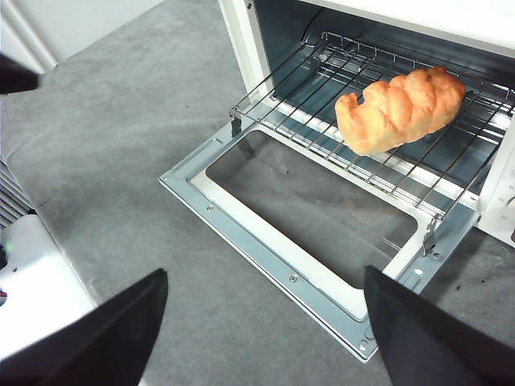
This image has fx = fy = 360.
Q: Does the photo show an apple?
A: no
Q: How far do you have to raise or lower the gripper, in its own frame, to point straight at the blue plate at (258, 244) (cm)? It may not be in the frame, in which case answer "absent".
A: absent
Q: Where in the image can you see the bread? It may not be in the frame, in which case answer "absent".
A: (400, 108)
